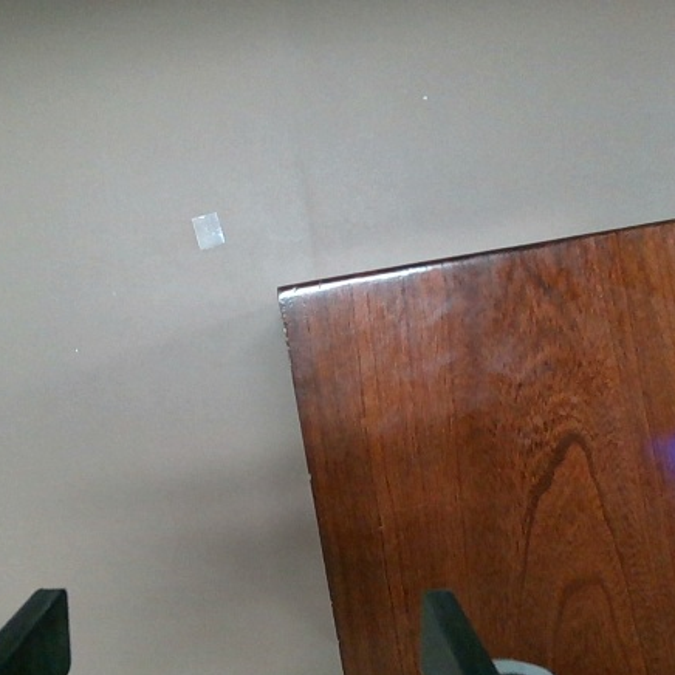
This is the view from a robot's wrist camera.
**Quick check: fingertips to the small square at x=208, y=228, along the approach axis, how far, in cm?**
Approx. 39.6 centimetres.

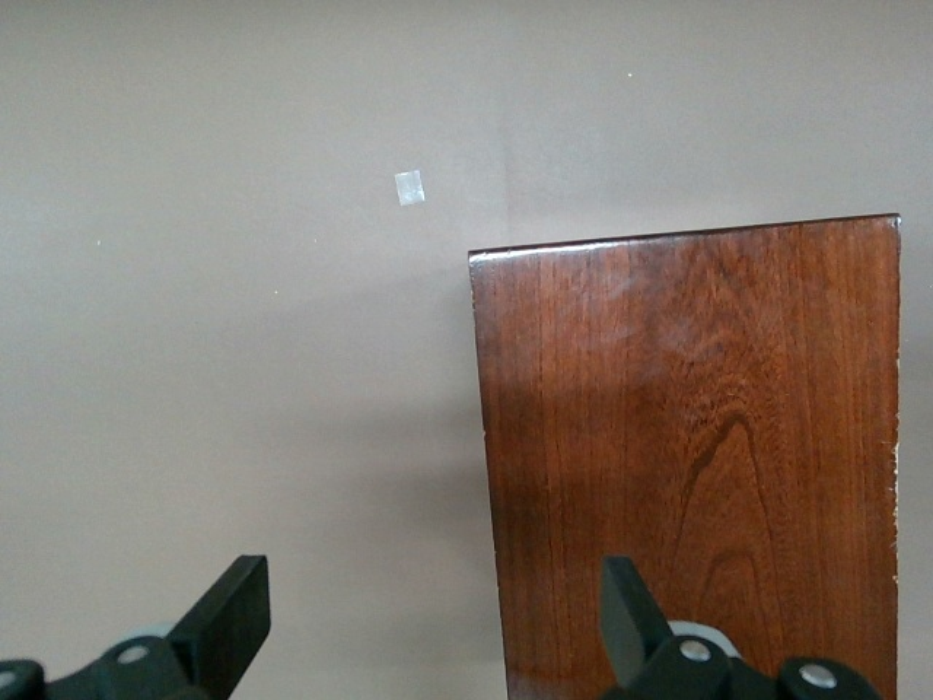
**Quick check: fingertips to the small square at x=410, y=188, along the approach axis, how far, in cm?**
Approx. 38.7 centimetres.

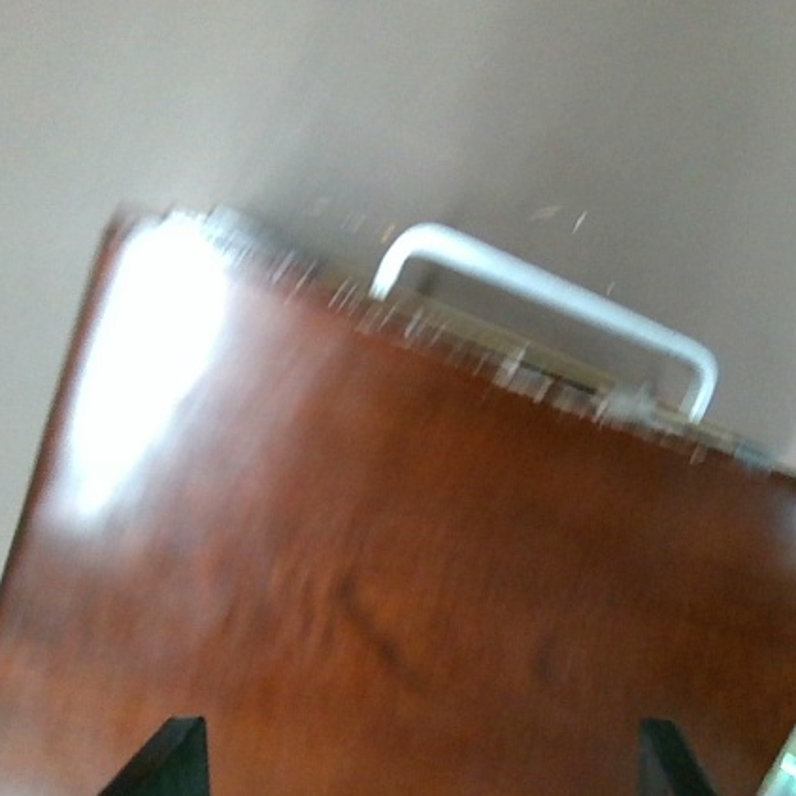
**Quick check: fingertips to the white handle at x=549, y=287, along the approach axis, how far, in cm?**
Approx. 32.6 centimetres.

